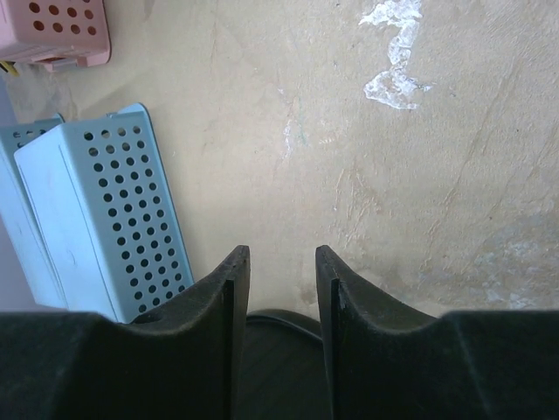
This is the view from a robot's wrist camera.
Input: Along the viewing direction, how far away is pixel [434, 197]? Give it in mm.
Output: 192 mm
Input: Along the viewing direction, how far away is pixel [162, 144]? Give it in mm.
Output: 354 mm
Input: Along the viewing direction, how far away is pixel [522, 39]? Give it in mm.
Output: 149 mm
Input: Along the viewing direction, how far away is pixel [53, 178]? Give it in mm.
Output: 343 mm
Input: Along the viewing direction, how far away is pixel [459, 255]? Give it in mm.
Output: 193 mm
